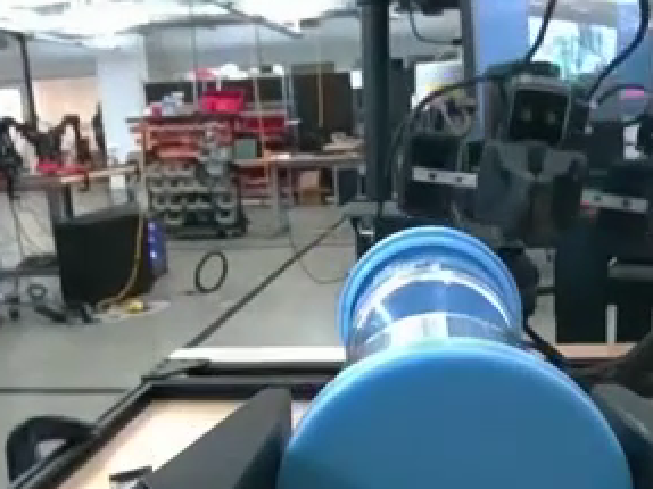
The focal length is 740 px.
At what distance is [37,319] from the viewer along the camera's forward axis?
4.408 metres

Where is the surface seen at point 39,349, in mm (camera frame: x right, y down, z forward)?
(-1467, 544, 3868)

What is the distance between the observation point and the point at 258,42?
214.75 inches

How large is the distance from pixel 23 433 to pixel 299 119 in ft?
16.392

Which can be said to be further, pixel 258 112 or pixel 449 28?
pixel 258 112

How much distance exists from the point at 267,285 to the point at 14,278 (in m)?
1.594

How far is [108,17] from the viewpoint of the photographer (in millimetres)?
5374

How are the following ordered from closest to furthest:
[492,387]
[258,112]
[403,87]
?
[492,387] → [403,87] → [258,112]

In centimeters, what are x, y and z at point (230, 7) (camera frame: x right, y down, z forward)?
(-65.2, -164.2, 529.2)

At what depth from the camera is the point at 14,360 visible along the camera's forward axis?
3.685 meters

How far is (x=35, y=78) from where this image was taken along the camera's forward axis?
5524 millimetres

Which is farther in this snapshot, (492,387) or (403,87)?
(403,87)

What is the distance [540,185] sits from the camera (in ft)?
1.521

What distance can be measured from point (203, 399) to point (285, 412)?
71.8 centimetres

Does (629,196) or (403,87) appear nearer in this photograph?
(629,196)

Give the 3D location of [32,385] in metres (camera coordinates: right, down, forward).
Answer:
(-1.300, 0.632, 3.335)

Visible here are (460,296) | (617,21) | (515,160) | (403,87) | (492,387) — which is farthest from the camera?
(617,21)

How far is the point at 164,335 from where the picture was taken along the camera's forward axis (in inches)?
154.74

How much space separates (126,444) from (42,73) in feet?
17.576

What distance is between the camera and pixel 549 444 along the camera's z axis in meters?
0.079

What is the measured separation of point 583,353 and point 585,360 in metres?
0.041

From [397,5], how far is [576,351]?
667 mm

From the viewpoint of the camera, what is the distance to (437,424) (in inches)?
3.16
